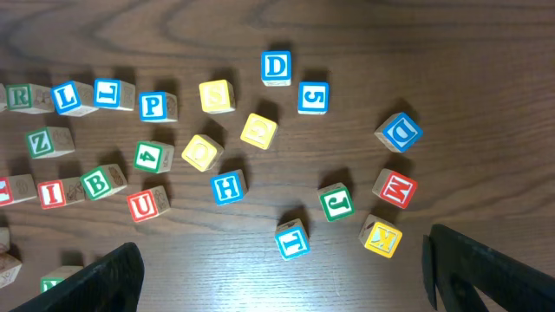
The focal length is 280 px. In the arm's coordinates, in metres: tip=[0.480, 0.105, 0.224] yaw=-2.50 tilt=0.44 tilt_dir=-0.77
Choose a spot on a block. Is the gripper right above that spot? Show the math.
Block: at (400, 133)
Spot straight below the gripper: (290, 186)
Gap right in the image ≈ 0.110 m
Gap up in the image ≈ 0.059 m
Image right, in the arm's axes = (cos(yaw), sin(yaw)) = (cos(-2.50), sin(-2.50)) = (-0.801, -0.598)
Image up, in the arm's axes = (-sin(yaw), cos(yaw)) = (0.598, -0.801)
Move = gap right * image right + gap up * image up = 0.110 * (-0.801, -0.598) + 0.059 * (0.598, -0.801) = (-0.053, -0.113) m
New position = tip + move = (0.480, 0.105) + (-0.053, -0.113) = (0.427, -0.008) m
Distance to move = sqrt((-0.053)^2 + (-0.113)^2) = 0.125 m
Lined up (within 0.02 m)? 0.125 >= 0.02, so no
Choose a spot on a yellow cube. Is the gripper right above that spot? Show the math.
Yellow cube: at (261, 128)
Spot straight below the gripper: (290, 186)
Gap right in the image ≈ -0.030 m
Gap up in the image ≈ 0.064 m
Image right, in the arm's axes = (cos(yaw), sin(yaw)) = (cos(-2.50), sin(-2.50)) = (-0.801, -0.598)
Image up, in the arm's axes = (-sin(yaw), cos(yaw)) = (0.598, -0.801)
Move = gap right * image right + gap up * image up = -0.030 * (-0.801, -0.598) + 0.064 * (0.598, -0.801) = (0.062, -0.033) m
New position = tip + move = (0.480, 0.105) + (0.062, -0.033) = (0.542, 0.072) m
Distance to move = sqrt(0.062^2 + (-0.033)^2) = 0.070 m
Lined up (within 0.02 m)? 0.070 >= 0.02, so no
